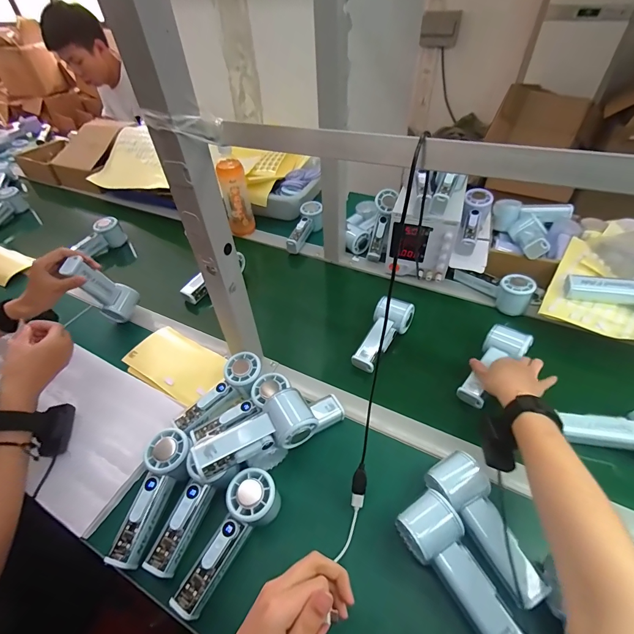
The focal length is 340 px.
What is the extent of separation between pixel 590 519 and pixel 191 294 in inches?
27.12

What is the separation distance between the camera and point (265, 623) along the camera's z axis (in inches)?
10.19

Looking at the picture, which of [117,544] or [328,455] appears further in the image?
[328,455]

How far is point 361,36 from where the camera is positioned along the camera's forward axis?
1.203 meters

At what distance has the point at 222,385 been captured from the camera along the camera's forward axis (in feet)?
1.709

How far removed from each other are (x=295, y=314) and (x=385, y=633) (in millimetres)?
1138

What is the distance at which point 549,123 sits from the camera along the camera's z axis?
2116 millimetres

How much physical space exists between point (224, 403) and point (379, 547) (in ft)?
0.923

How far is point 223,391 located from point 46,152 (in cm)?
138.4

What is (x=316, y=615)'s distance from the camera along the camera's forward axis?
0.866 feet

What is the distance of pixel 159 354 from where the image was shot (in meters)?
0.643

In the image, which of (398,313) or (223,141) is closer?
(223,141)

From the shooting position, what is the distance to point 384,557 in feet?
1.326

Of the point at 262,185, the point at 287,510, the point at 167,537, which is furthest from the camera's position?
the point at 262,185

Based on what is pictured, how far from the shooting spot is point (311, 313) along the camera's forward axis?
1.443 metres

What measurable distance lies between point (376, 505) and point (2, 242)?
1.340m

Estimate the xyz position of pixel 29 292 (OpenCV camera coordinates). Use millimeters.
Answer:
(-489, -42, 582)

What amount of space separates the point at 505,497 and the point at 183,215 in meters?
0.522

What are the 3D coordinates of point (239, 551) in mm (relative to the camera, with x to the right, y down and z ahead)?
(-93, 283, 412)

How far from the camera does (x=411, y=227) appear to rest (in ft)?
2.186

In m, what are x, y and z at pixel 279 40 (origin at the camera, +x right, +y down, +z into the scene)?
(-0.103, -0.767, 0.951)

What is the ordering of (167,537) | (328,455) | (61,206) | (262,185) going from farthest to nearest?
1. (61,206)
2. (262,185)
3. (328,455)
4. (167,537)

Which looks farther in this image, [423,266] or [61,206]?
[61,206]
